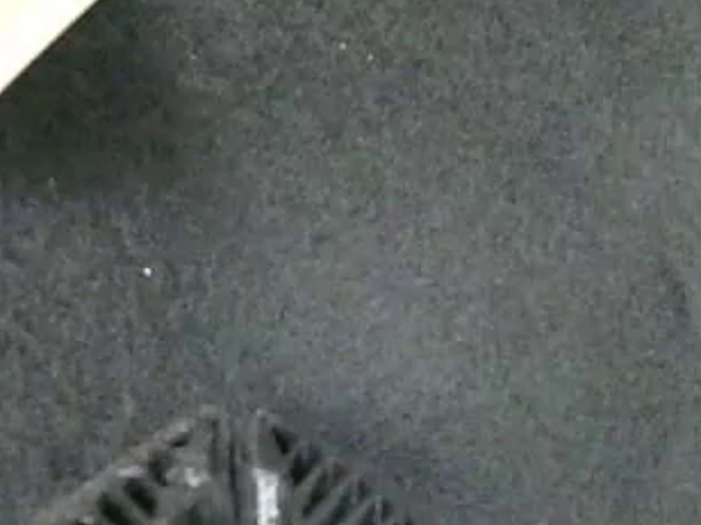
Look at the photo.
Tell me the distance from the viewpoint to the spot at <165, 351>. No need to be exact.
6 inches

How far from the camera would you say the table near <627, 121> is? No need to be exact.
7 inches

Depth to the spot at <51, 423>, please. No need to be exact.
5 inches

Give me the depth of the spot at <347, 176>. No need to be exact.
6 inches

